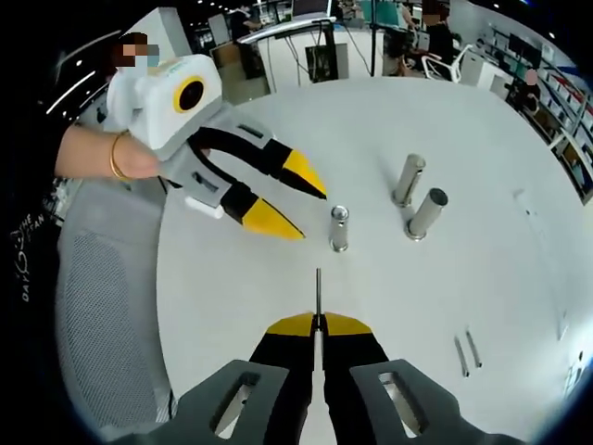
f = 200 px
Quick one: depth of the surface at [357, 314]? Give it in inches. Return JSON. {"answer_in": 6.4}
Does the camera see the surface at [441, 102] from a shorter distance than the surface at [161, 235]? Return JSON. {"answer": false}
Tell which is farther away: the surface at [386, 276] or the surface at [213, 157]. Return JSON. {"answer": "surface at [213, 157]"}
is the surface at [247, 165] closer than 20 inches to the camera
Return JSON. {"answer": true}
How far is the surface at [315, 145] from me, looking through this camera? Give it in inches. Return JSON. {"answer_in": 10.8}
Please determine how far apart the surface at [213, 157] and the surface at [386, 276] are. Give it in inches. Return JSON. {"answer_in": 12.6}
how far the surface at [441, 102] from the surface at [161, 235]
Give it in inches. Return JSON. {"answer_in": 25.0}
